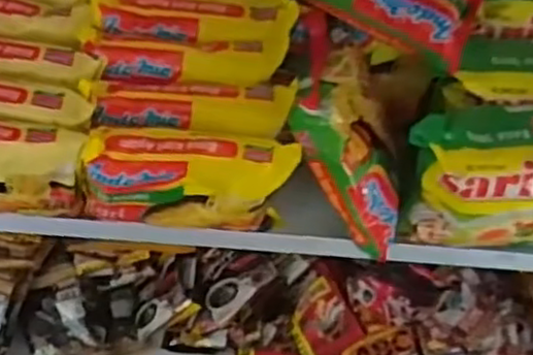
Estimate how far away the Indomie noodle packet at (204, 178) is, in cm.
46.6
